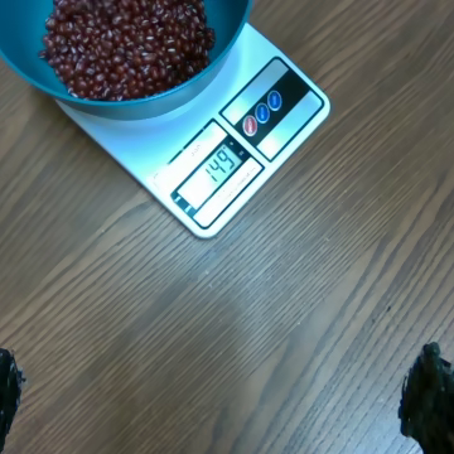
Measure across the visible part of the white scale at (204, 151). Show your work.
Physical size ≈ 15.3 cm
Edge pixels: (132, 176), (264, 36)
Apparent size = sqrt((264 - 132)^2 + (176 - 36)^2) = 192 px
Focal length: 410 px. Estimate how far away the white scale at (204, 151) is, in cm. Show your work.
Depth = focal length * physical size / apparent size = 410 * 15.3 / 192 = 32.7 cm
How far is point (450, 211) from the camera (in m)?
0.331
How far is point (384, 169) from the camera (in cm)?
33.5
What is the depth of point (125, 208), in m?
0.325
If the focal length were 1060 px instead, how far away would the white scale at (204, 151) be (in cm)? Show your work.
Depth = focal length * physical size / apparent size = 1060 * 15.3 / 192 = 84.5 cm
